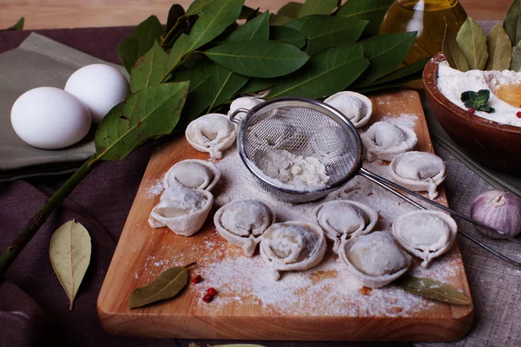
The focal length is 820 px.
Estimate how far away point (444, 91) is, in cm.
55.5
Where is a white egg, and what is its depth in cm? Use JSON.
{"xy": [49, 118], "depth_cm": 57.3}
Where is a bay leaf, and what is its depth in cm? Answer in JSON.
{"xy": [258, 58], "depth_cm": 60.1}
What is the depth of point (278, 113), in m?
0.568
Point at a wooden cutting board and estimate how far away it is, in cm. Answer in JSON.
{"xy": [260, 296], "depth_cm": 47.5}
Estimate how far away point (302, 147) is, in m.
0.565
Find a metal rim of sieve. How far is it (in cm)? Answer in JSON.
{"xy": [304, 105], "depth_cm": 56.3}
